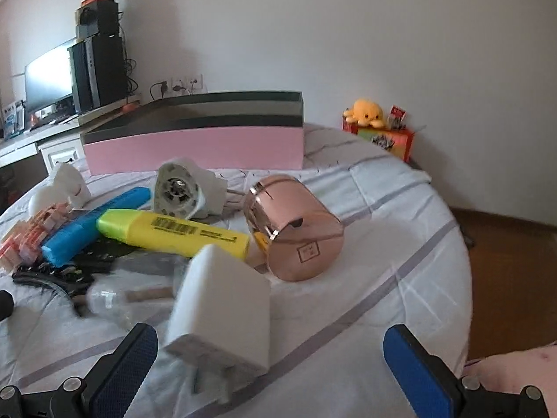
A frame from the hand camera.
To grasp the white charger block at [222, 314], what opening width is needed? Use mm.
41
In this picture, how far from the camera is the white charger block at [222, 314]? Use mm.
97
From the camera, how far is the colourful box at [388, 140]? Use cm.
109.1
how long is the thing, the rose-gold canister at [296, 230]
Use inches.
2.6
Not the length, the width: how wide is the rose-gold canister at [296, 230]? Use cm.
4.2
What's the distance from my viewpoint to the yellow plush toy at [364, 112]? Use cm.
104.3
